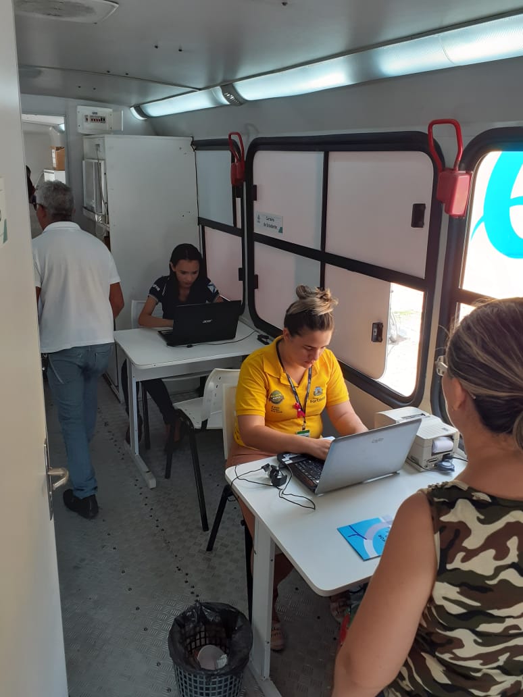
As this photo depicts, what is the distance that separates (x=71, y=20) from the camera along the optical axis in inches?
82.8

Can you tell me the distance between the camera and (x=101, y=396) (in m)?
4.88

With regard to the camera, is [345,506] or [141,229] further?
[141,229]

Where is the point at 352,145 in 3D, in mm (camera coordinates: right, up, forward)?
(477, 1065, 2873)

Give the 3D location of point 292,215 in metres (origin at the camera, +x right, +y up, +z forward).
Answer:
(0.21, 0.88, 3.61)

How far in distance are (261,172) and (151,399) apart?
2208 millimetres

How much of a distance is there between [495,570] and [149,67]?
9.92 feet

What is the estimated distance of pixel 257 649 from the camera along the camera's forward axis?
7.31 feet

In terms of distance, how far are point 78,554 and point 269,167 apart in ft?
8.91

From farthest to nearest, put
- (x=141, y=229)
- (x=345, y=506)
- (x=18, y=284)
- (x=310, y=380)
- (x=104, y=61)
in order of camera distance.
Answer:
(x=141, y=229), (x=104, y=61), (x=310, y=380), (x=345, y=506), (x=18, y=284)

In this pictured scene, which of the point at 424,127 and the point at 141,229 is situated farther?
the point at 141,229

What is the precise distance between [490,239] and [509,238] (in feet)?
0.29

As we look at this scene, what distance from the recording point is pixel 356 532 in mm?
1881

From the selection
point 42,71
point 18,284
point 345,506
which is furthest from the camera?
point 42,71

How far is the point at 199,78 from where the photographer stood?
3.29m

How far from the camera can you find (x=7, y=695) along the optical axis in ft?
3.41

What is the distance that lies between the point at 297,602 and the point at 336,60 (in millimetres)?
2482

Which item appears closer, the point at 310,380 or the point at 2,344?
the point at 2,344

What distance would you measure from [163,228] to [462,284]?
3077 mm

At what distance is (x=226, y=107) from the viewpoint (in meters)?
3.95

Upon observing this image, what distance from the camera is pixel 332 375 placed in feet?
8.75

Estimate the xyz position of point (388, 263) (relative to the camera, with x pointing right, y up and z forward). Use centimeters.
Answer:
(65, 43, 279)

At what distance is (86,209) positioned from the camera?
5418mm
